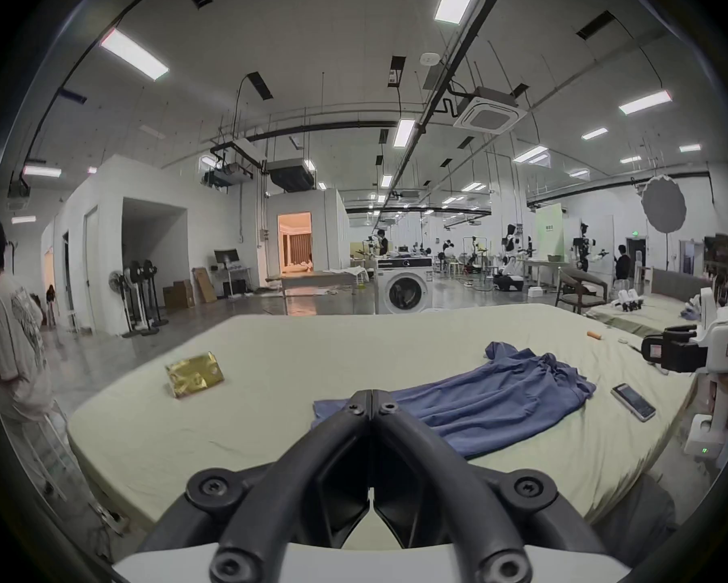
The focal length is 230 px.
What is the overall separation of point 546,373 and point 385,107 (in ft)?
23.868

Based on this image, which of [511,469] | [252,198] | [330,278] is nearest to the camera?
[511,469]

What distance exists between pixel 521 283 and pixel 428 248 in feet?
14.798

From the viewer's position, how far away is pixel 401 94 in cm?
459.4

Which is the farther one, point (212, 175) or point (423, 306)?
point (212, 175)

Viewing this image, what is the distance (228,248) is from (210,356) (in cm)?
667.4

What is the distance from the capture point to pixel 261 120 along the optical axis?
5.167 meters

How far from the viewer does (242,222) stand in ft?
20.365

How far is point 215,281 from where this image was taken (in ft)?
17.625

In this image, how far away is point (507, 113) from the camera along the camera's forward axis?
8.370 ft

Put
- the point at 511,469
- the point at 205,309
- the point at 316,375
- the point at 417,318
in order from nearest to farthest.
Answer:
the point at 511,469 → the point at 316,375 → the point at 417,318 → the point at 205,309

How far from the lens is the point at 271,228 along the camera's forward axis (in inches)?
272.54

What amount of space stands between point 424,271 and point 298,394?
2059 mm

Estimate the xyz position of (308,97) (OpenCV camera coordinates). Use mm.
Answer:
(-1527, -5203, 4605)

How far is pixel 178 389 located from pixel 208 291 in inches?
218.59

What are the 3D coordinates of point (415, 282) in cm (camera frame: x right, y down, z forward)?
(55.5, -10.0, 241.8)

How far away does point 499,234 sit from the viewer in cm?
658.1

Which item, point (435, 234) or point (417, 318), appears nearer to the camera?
point (417, 318)

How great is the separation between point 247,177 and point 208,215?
5.325ft

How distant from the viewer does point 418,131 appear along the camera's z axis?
13.711ft

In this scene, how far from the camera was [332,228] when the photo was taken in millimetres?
7143

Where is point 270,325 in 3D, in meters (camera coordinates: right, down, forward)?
(-0.478, 0.170, 1.100)

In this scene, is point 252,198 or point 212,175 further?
point 252,198
